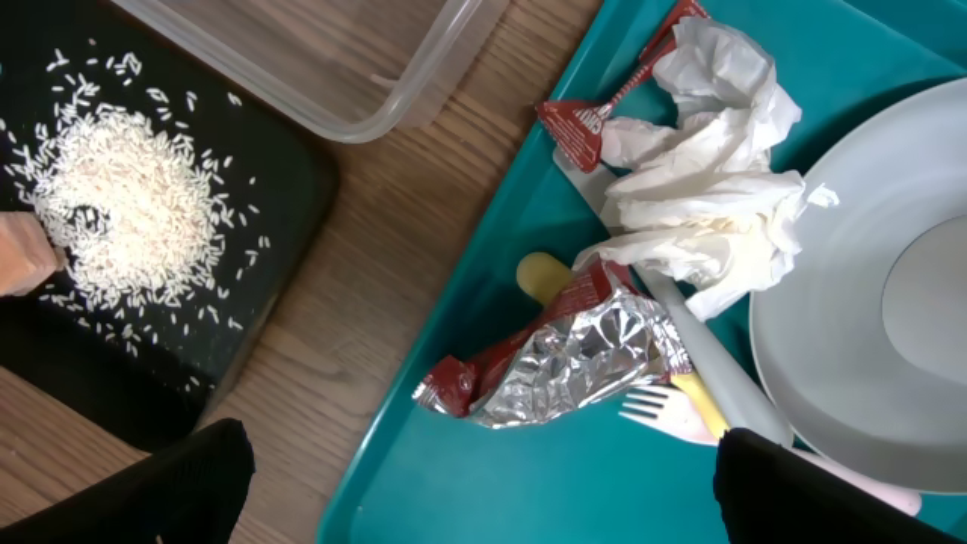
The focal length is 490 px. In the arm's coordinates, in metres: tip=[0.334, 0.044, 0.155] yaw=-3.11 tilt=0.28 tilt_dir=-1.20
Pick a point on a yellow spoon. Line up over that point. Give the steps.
Yellow spoon: at (538, 275)
Going straight down, the gripper lands at: (513, 283)
Error right in the picture ≈ 0.012 m
Error up in the picture ≈ 0.005 m
Picture right, in the arm's axes = (cos(yaw), sin(yaw)) = (cos(-3.11), sin(-3.11)) = (-1.000, -0.032)
Picture up, in the arm's axes = (-sin(yaw), cos(yaw)) = (0.032, -1.000)
Move = error right × picture right + error up × picture up = 0.012 × (-1.000, -0.032) + 0.005 × (0.032, -1.000) = (-0.012, -0.005) m
Goal = tip + move = (0.334, 0.044) + (-0.012, -0.005) = (0.322, 0.039) m
Length of the move = √((-0.012)² + (-0.005)²) = 0.013 m
Already lined up (within 0.02 m)? 0.013 < 0.02, so yes
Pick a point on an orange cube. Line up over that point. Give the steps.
Orange cube: at (23, 248)
Going straight down, the gripper lands at: (513, 283)
Error right in the picture ≈ -0.258 m
Error up in the picture ≈ 0.015 m
Picture right, in the arm's axes = (cos(yaw), sin(yaw)) = (cos(-3.11), sin(-3.11)) = (-1.000, -0.032)
Picture up, in the arm's axes = (-sin(yaw), cos(yaw)) = (0.032, -1.000)
Move = error right × picture right + error up × picture up = -0.258 × (-1.000, -0.032) + 0.015 × (0.032, -1.000) = (0.258, -0.007) m
Goal = tip + move = (0.334, 0.044) + (0.258, -0.007) = (0.592, 0.037) m
Length of the move = √(0.258² + (-0.007)²) = 0.258 m
Already lined up (within 0.02 m)? 0.258 ≥ 0.02, so no
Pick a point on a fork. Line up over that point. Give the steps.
Fork: at (656, 408)
Going straight down, the gripper lands at: (513, 283)
Error right in the picture ≈ 0.074 m
Error up in the picture ≈ -0.062 m
Picture right, in the arm's axes = (cos(yaw), sin(yaw)) = (cos(-3.11), sin(-3.11)) = (-1.000, -0.032)
Picture up, in the arm's axes = (-sin(yaw), cos(yaw)) = (0.032, -1.000)
Move = error right × picture right + error up × picture up = 0.074 × (-1.000, -0.032) + (-0.062) × (0.032, -1.000) = (-0.076, 0.060) m
Goal = tip + move = (0.334, 0.044) + (-0.076, 0.060) = (0.258, 0.104) m
Length of the move = √((-0.076)² + 0.060²) = 0.097 m
Already lined up (within 0.02 m)? 0.097 ≥ 0.02, so no
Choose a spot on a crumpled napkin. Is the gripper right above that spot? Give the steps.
Crumpled napkin: at (710, 197)
Going straight down, the gripper lands at: (513, 283)
Error right in the picture ≈ 0.073 m
Error up in the picture ≈ 0.046 m
Picture right, in the arm's axes = (cos(yaw), sin(yaw)) = (cos(-3.11), sin(-3.11)) = (-1.000, -0.032)
Picture up, in the arm's axes = (-sin(yaw), cos(yaw)) = (0.032, -1.000)
Move = error right × picture right + error up × picture up = 0.073 × (-1.000, -0.032) + 0.046 × (0.032, -1.000) = (-0.072, -0.048) m
Goal = tip + move = (0.334, 0.044) + (-0.072, -0.048) = (0.262, -0.004) m
Length of the move = √((-0.072)² + (-0.048)²) = 0.087 m
Lined up (within 0.02 m)? 0.087 ≥ 0.02, so no
